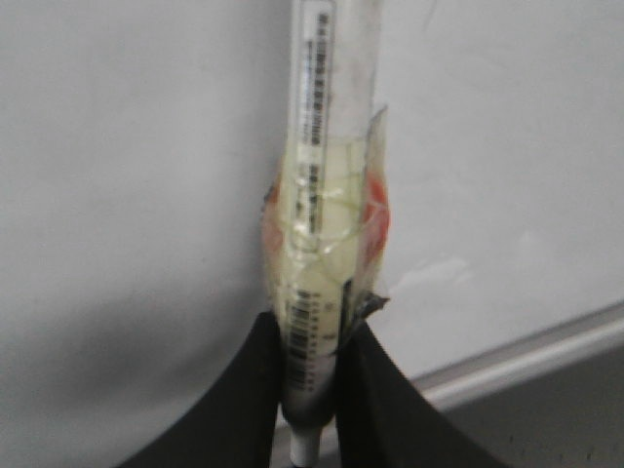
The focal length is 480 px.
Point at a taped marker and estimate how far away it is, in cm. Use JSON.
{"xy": [327, 245], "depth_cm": 8.8}
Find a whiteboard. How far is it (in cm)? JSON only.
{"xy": [128, 175], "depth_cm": 12.3}
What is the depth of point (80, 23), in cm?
10.6
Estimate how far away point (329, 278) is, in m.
0.091
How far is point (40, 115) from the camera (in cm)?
11.3
